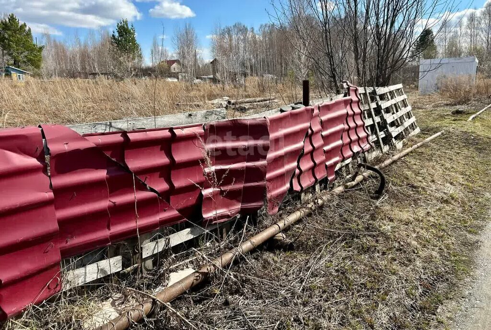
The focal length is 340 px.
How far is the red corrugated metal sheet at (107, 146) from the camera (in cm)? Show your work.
Opposite edges: (84, 137), (126, 137)
True size ≈ 32.6 cm
Size in the image = 126 − 84 = 42 px
Distance = focal length × true size ÷ size in the image = 340 × 32.6 ÷ 42 = 263.9 cm
